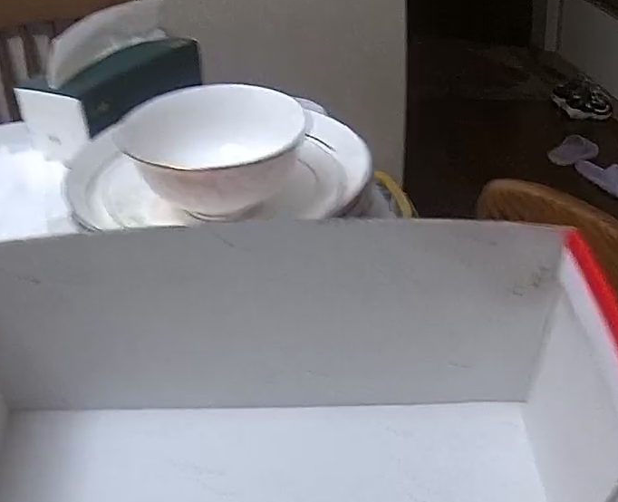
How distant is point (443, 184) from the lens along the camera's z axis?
198.0 centimetres

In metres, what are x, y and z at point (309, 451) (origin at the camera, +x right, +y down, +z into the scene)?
(0.002, 0.093, 0.307)

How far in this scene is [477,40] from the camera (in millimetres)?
2907

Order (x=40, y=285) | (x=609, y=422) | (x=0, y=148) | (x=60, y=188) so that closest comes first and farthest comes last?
(x=609, y=422)
(x=40, y=285)
(x=60, y=188)
(x=0, y=148)

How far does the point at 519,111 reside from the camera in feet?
7.978

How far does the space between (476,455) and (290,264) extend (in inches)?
5.05

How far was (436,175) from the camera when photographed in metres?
2.017

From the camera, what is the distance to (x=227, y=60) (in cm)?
127.1

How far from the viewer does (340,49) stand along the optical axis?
1300 mm

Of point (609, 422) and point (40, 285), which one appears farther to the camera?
point (40, 285)

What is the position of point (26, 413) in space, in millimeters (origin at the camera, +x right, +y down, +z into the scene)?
(-144, 82, 319)

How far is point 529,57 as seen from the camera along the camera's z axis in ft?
9.330

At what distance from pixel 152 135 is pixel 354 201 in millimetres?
131

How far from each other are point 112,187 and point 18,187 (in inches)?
5.14

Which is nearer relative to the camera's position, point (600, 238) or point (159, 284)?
point (159, 284)

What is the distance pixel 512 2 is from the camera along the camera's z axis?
2834mm

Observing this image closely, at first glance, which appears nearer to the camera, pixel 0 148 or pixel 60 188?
pixel 60 188

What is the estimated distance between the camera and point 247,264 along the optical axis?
280 mm

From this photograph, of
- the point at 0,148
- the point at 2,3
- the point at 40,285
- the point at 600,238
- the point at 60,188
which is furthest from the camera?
the point at 2,3

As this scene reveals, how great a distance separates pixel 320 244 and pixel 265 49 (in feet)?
3.521

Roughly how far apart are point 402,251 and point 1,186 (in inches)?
14.73

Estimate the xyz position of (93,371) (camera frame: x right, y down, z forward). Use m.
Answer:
(-0.103, 0.057, 0.308)

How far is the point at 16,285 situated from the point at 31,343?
0.034m
